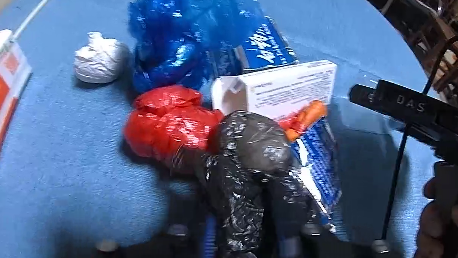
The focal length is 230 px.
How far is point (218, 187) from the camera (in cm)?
10.2
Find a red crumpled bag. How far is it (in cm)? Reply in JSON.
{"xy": [166, 121], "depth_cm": 14.1}
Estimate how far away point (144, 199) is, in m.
0.14
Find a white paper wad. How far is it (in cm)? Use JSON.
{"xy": [98, 57], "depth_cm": 16.6}
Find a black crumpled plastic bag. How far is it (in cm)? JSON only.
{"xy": [247, 189], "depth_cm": 10.3}
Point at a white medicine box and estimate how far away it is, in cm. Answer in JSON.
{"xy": [286, 87], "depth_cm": 16.9}
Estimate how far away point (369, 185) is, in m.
0.19
